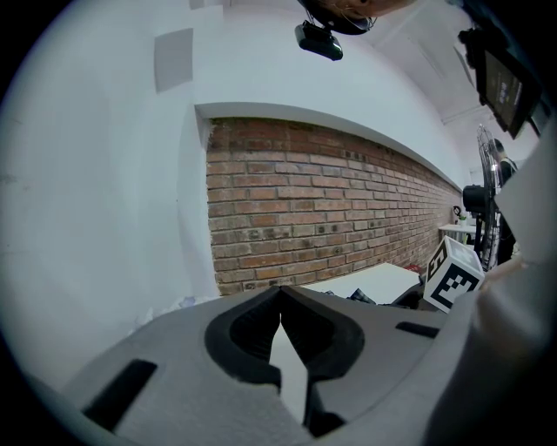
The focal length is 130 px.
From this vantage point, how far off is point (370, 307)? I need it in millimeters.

The depth is 63 mm.

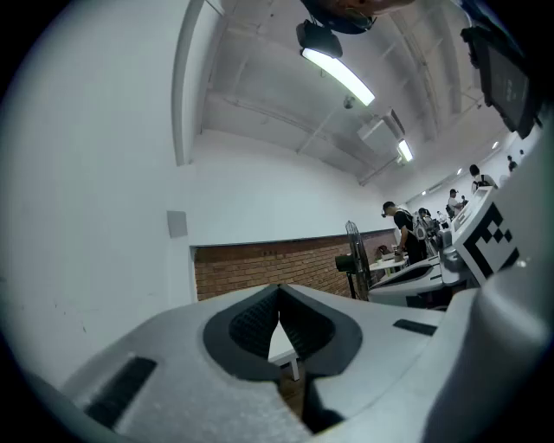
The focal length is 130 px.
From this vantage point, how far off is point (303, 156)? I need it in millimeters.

The depth is 2379 mm.

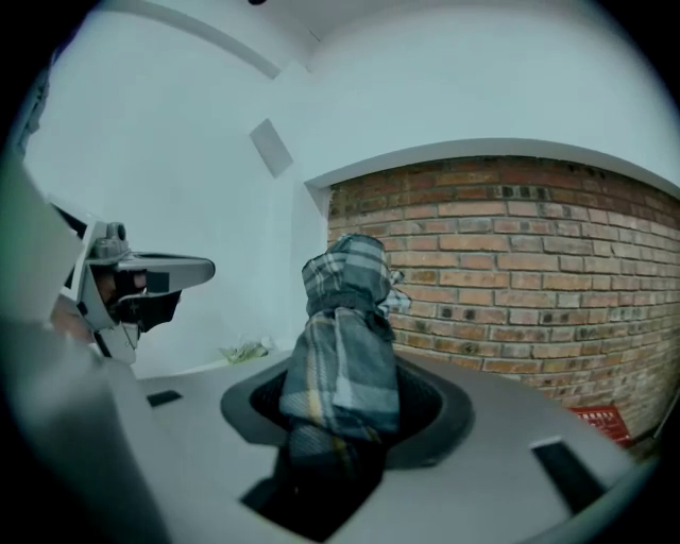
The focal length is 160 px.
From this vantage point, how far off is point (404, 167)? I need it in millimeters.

The depth is 546 mm.

